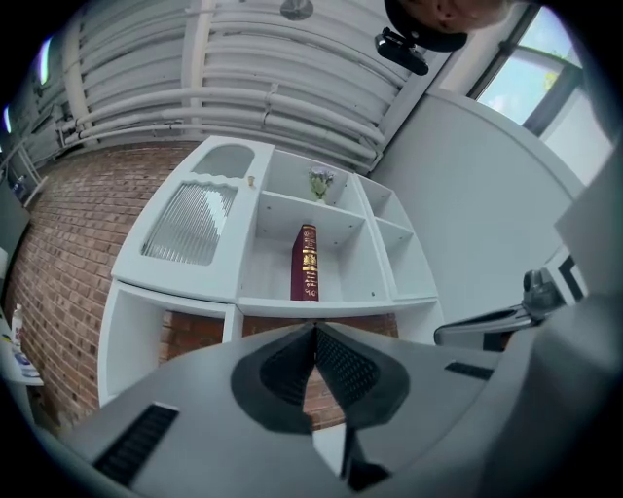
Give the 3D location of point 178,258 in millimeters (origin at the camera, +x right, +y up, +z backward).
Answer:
(-268, -18, -235)

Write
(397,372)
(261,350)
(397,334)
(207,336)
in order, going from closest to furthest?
1. (397,372)
2. (261,350)
3. (207,336)
4. (397,334)

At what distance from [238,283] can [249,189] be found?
26.5 cm

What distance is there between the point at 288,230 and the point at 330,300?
32.6 centimetres

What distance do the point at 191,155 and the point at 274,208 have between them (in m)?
0.373

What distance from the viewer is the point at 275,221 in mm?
519

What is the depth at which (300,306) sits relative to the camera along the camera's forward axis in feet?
0.959

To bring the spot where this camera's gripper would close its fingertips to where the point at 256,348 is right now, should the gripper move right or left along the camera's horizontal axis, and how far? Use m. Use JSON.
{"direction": "left", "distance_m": 0.038}

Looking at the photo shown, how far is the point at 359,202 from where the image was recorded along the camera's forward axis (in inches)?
22.70

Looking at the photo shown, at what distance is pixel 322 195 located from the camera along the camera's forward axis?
62.4 centimetres

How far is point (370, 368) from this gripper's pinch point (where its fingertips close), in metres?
0.060

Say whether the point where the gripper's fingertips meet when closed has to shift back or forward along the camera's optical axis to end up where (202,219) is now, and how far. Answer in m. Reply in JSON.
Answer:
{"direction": "forward", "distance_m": 0.184}

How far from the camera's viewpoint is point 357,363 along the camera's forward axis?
0.202 ft

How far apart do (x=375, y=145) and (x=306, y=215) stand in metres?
1.304

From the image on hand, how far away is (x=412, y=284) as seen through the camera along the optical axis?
57.2cm

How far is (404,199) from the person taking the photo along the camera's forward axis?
1056 mm

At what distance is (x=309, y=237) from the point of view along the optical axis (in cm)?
47.6

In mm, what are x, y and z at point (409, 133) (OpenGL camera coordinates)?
(882, 1055, -982)

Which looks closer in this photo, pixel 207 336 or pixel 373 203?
pixel 207 336

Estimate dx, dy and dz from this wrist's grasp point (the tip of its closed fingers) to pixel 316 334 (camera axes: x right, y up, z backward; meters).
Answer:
(-0.004, -0.010, 0.008)

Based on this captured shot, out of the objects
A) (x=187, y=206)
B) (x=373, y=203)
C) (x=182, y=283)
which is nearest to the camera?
(x=182, y=283)

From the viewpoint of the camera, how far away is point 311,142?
108.9cm

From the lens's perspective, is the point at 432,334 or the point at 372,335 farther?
the point at 432,334

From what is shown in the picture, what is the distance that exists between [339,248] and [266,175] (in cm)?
44.2

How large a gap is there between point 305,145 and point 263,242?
3.251 feet

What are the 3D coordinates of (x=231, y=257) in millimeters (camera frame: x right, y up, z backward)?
(-161, -15, -270)

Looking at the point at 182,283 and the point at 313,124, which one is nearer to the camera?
the point at 182,283
